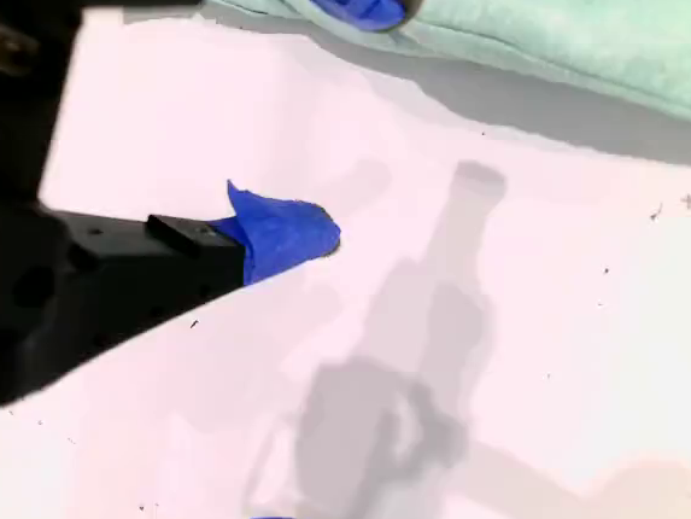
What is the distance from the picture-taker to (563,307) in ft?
0.453

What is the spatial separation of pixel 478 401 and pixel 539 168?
0.077 m

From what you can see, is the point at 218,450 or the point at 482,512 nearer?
the point at 482,512

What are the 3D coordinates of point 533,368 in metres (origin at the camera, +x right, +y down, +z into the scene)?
(0.051, 0.032, 0.139)

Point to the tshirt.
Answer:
(592,28)

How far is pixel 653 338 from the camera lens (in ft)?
0.409

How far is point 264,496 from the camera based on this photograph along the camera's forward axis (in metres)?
0.178

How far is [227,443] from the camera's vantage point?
0.634 feet

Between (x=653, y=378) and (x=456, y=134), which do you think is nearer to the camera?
(x=653, y=378)

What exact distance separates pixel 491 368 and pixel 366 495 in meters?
0.056

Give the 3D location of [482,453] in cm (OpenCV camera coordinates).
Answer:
(3.7, 5.7, 14.1)

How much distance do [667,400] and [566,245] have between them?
0.048m

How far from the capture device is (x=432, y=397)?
0.153m

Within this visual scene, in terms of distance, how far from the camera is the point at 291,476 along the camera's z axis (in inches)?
6.85

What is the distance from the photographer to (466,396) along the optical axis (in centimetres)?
14.7

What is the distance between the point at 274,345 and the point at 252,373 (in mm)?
14

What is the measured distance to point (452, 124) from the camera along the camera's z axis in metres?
0.174
